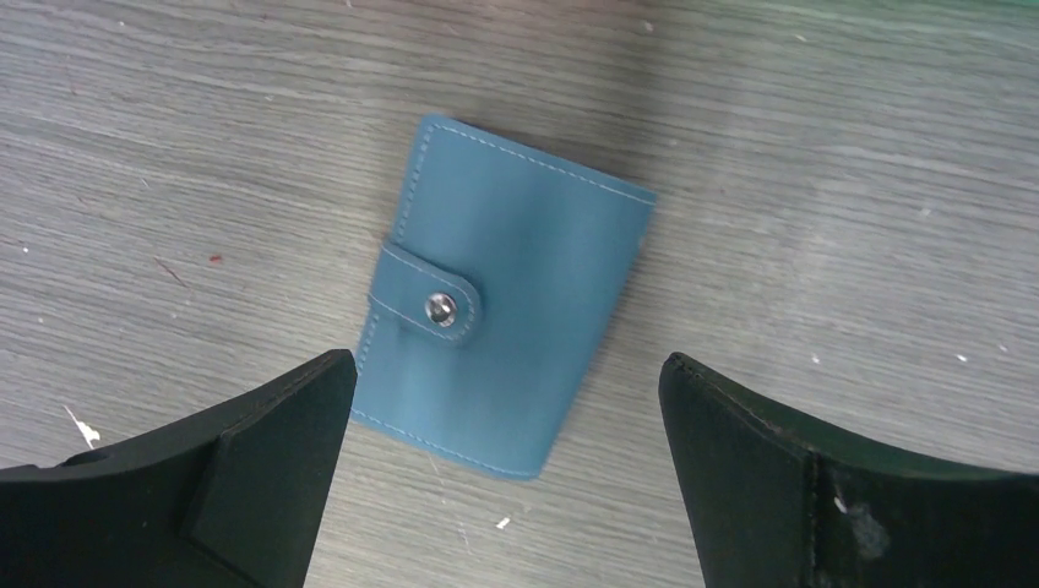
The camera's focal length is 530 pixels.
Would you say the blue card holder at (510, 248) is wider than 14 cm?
No.
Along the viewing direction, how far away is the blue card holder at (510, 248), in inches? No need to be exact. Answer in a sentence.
From the lens, the blue card holder at (510, 248) is about 6 in away.
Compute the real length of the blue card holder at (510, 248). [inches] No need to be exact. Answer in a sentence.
The real-world length of the blue card holder at (510, 248) comes to approximately 4 in.
